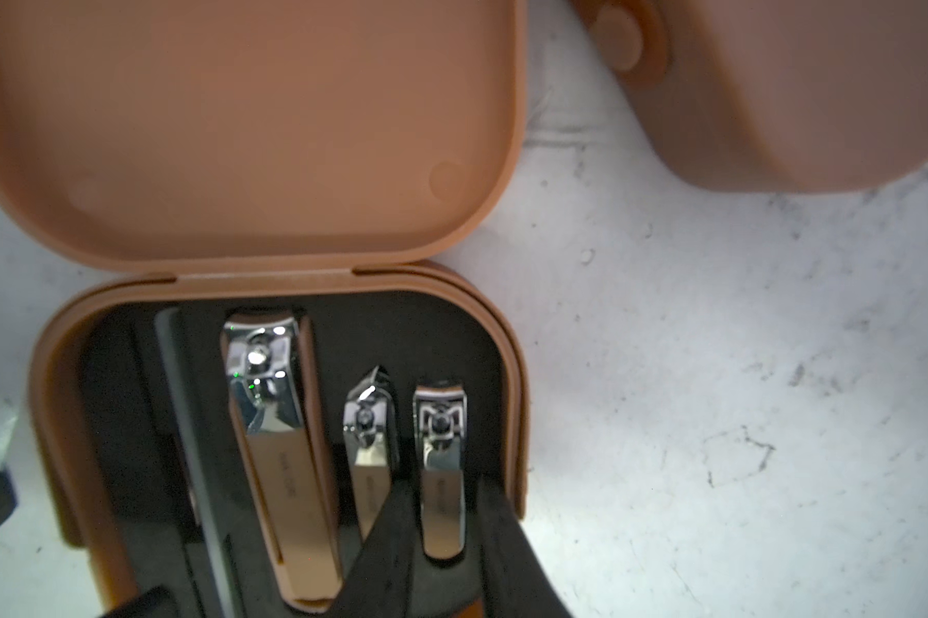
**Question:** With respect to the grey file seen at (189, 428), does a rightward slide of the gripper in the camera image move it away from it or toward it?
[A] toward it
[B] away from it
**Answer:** B

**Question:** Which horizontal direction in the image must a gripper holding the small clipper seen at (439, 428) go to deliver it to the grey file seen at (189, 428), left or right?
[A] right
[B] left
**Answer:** B

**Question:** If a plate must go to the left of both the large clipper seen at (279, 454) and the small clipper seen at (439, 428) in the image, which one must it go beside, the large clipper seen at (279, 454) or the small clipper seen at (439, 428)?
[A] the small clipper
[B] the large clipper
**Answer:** B

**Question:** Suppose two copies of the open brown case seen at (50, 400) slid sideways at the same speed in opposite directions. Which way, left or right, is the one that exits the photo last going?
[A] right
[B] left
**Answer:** A

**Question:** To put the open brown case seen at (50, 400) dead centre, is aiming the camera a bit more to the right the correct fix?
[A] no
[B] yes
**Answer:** A

